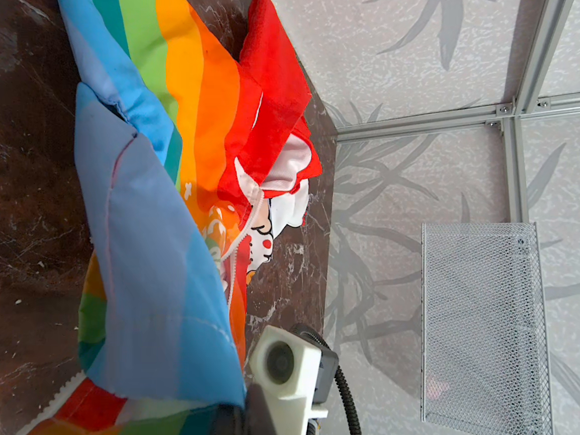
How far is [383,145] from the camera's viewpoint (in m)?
0.932

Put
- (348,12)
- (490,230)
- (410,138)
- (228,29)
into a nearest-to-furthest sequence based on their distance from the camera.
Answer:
1. (228,29)
2. (348,12)
3. (490,230)
4. (410,138)

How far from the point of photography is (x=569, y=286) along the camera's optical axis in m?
0.730

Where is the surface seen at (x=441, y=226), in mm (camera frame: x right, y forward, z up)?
(297, 746, -16)

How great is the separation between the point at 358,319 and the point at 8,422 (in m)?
0.738

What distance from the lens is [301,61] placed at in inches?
28.23

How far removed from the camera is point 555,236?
2.488 ft

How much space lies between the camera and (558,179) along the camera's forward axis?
0.781m

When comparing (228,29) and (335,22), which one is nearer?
(228,29)

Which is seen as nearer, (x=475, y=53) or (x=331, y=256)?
(x=475, y=53)

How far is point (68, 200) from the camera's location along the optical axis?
0.228 m

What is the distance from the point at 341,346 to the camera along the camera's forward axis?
0.842m

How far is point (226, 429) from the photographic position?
77 millimetres

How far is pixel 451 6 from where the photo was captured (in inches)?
23.70

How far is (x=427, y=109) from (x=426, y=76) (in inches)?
4.82

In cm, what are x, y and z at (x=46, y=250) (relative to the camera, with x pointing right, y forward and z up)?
(-17.1, 21.3, -2.1)

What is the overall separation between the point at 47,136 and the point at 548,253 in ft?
2.842

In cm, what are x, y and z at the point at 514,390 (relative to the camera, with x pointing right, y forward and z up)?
(39.2, 68.5, -29.0)

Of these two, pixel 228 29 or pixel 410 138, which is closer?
pixel 228 29

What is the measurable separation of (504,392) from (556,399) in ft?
0.276

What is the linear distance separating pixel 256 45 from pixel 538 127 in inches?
27.55

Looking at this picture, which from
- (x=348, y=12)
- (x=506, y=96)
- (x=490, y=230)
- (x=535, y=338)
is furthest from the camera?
(x=506, y=96)

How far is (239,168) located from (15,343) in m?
0.265
